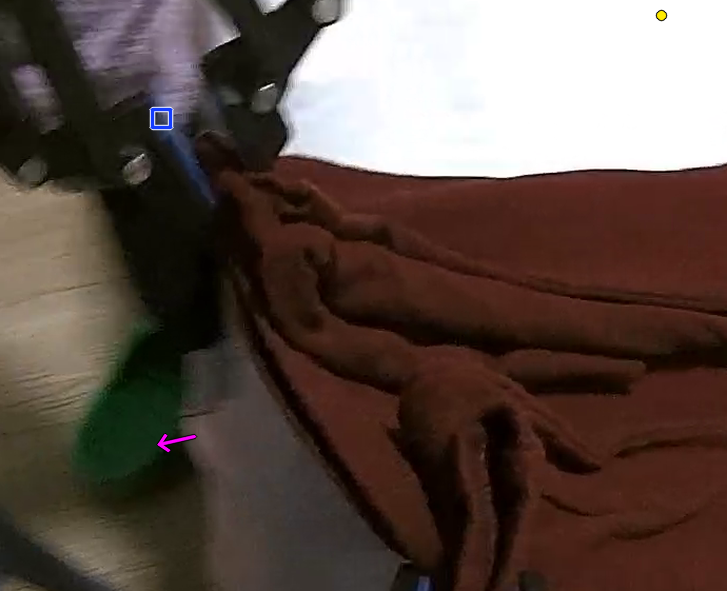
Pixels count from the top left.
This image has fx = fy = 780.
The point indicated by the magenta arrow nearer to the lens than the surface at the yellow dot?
No
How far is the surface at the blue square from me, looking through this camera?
About 199 mm.
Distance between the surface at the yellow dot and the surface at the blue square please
About 358 mm.
